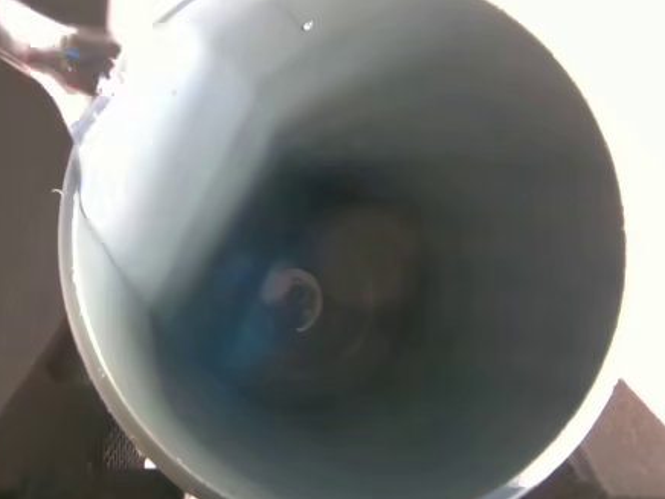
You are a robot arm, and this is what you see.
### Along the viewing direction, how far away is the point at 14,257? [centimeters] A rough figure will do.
Relative to the camera, the point at 14,257 sits at a depth of 29cm.

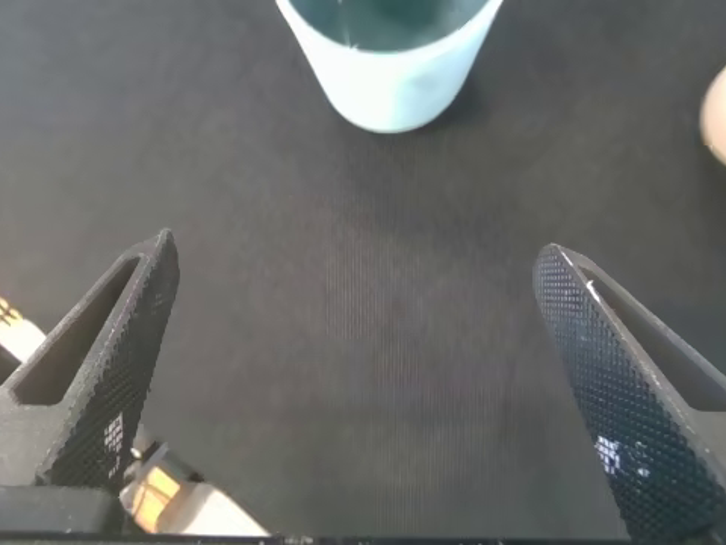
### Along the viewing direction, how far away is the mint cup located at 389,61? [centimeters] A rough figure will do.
Relative to the camera, the mint cup located at 389,61 sits at a depth of 14cm.

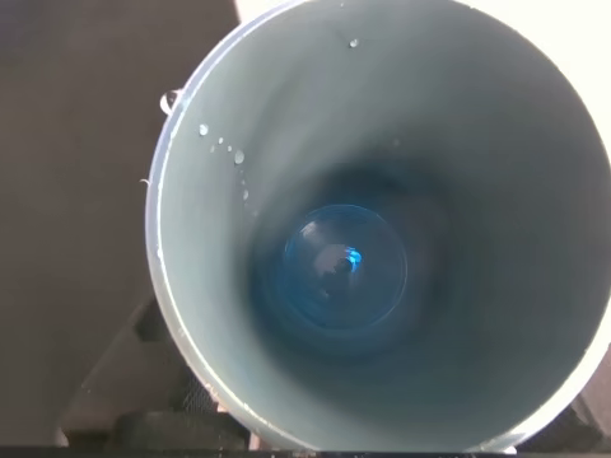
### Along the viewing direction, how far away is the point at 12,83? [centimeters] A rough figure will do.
Relative to the camera, the point at 12,83 sits at a depth of 22cm.

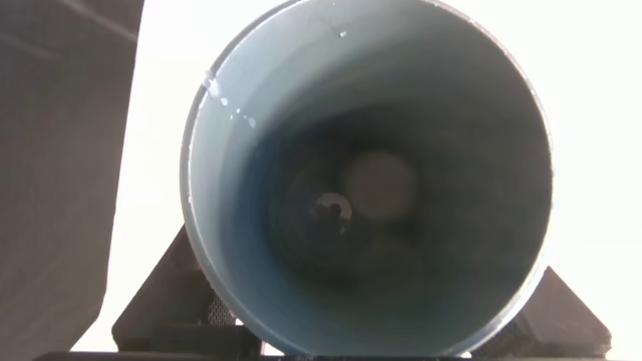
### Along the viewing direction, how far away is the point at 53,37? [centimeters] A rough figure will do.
Relative to the camera, the point at 53,37 sits at a depth of 24cm.

